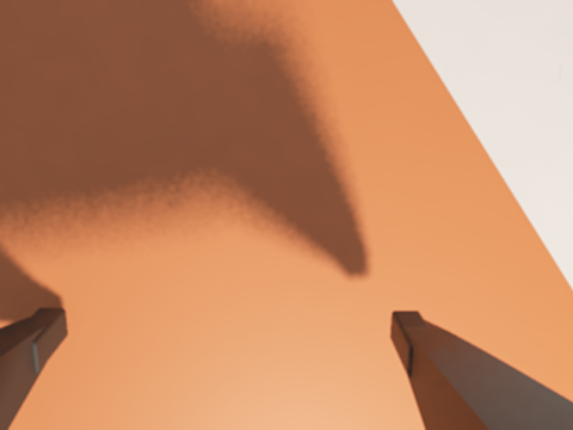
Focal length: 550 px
The point at (416, 159) lies at roughly 15.2 centimetres from the camera.
Between the point at (359, 388) and the point at (7, 102), the lens is nearest to the point at (7, 102).
The distance from the camera to the point at (11, 108) is 12.8 centimetres.
Relative to the camera, the point at (102, 251) sits at a depth of 13.2 centimetres.
The distance between the camera and the point at (149, 127) comes out to 13.5 centimetres.
The camera sees the point at (287, 348) at a depth of 14.3 centimetres.
